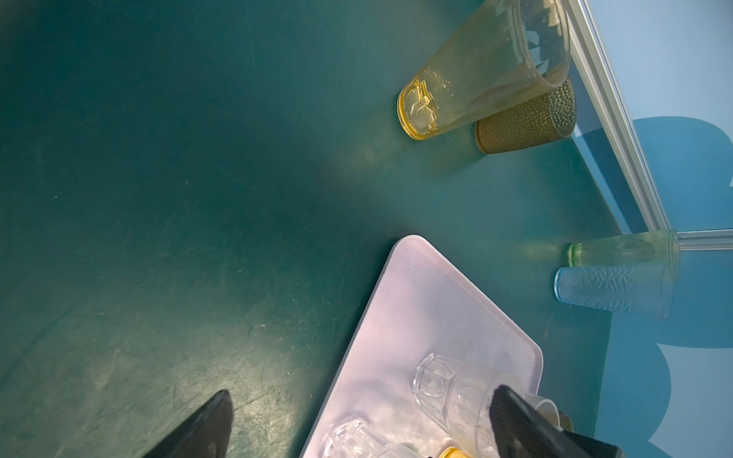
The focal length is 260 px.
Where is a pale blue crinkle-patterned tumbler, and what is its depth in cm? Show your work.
Pixel: (632, 290)
Edge pixels: (610, 310), (617, 265)
Apparent span = sqrt((617 - 610)^2 + (310 - 265)^2) = 46 px
True span: about 7.1 cm
Distance from the camera = focal length * true span / apparent span = 260 * 7.1 / 46 = 40.1 cm
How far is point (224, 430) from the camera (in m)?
0.084
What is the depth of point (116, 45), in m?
0.166
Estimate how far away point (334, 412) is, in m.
0.241
